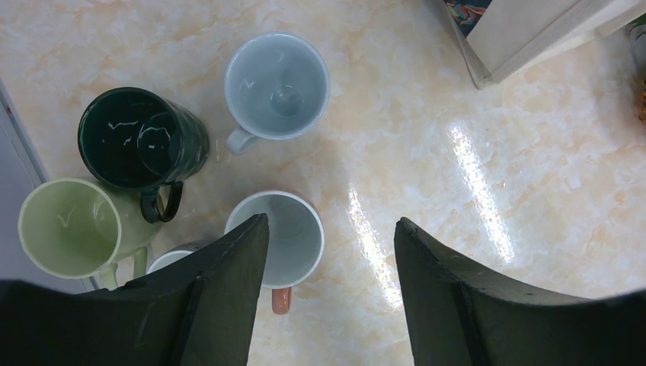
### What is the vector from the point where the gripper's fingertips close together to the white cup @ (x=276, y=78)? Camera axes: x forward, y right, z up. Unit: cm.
17.1, -5.0, 12.1

